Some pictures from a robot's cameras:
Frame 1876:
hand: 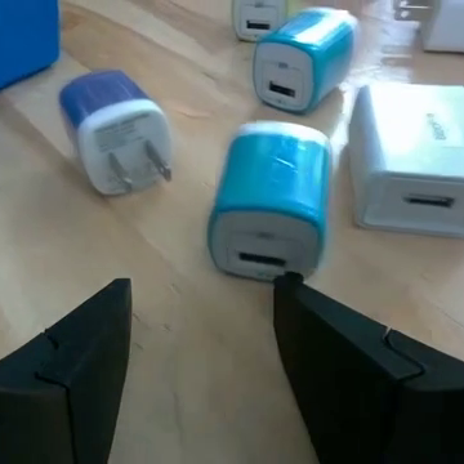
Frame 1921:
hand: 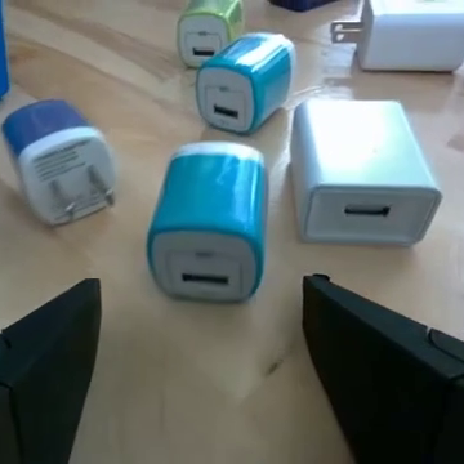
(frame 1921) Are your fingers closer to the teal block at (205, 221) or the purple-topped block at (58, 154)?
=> the teal block
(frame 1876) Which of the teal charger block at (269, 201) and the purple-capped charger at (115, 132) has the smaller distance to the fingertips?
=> the teal charger block
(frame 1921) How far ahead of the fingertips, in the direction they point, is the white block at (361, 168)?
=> approx. 20 mm
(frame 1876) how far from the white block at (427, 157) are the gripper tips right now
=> approx. 71 mm
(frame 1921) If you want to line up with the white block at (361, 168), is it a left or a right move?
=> right
